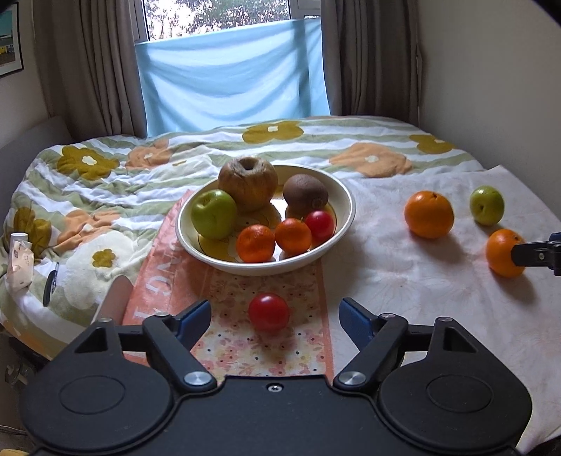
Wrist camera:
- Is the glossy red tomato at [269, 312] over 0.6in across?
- yes
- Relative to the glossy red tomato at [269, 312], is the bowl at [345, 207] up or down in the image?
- up
